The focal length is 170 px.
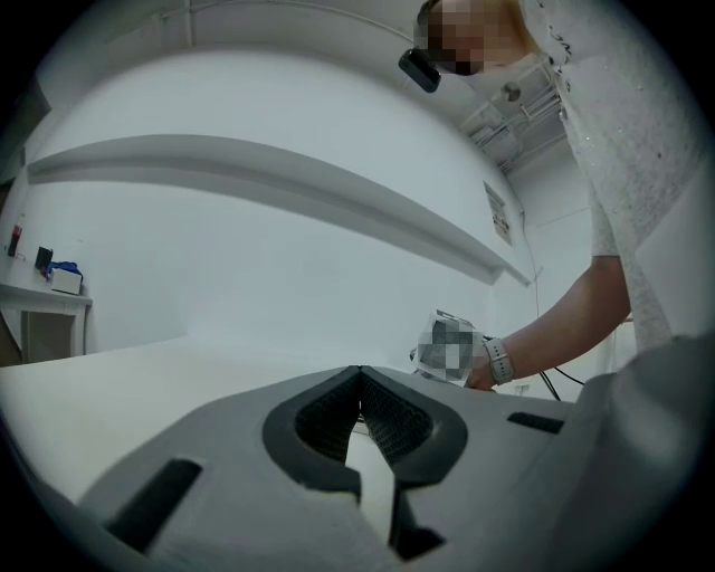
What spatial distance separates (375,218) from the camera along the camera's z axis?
80.3cm

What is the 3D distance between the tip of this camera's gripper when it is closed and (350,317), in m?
0.566

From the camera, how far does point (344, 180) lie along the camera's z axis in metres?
0.636

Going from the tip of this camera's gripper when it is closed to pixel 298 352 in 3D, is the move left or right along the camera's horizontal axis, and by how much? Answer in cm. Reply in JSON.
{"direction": "left", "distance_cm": 22.3}

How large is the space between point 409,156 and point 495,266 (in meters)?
1.086

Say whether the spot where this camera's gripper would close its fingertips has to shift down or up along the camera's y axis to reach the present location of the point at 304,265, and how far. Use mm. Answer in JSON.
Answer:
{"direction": "up", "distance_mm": 128}

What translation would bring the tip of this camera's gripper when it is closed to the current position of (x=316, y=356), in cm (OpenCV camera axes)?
(-16.2, 21.7, 48.1)

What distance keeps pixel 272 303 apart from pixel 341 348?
310 mm

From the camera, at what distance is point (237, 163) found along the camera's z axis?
0.539 m

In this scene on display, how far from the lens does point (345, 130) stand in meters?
0.628

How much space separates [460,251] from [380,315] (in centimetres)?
78.3

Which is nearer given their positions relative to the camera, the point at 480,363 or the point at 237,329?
the point at 480,363

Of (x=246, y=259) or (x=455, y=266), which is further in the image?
(x=455, y=266)

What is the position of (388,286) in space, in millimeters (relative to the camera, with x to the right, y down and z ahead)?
(138, 9, 767)

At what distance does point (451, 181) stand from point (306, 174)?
2.911ft

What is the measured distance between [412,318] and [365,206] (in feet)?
1.976

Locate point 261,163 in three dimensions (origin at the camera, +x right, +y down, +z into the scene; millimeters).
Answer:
(-397, -501, 553)

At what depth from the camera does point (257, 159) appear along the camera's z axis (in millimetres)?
528

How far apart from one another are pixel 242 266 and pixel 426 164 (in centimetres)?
106.3

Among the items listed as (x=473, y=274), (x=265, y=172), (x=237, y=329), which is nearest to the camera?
(x=237, y=329)

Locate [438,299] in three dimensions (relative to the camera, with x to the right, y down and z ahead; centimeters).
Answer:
(45.0, 8.6, 89.1)

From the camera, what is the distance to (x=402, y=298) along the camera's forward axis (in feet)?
2.591

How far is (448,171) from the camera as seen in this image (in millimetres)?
917

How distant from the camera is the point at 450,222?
2.606ft

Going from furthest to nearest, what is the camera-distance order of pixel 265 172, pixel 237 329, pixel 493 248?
pixel 493 248, pixel 265 172, pixel 237 329

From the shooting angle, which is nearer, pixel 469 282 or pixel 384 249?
pixel 384 249

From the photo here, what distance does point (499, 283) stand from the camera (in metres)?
1.153
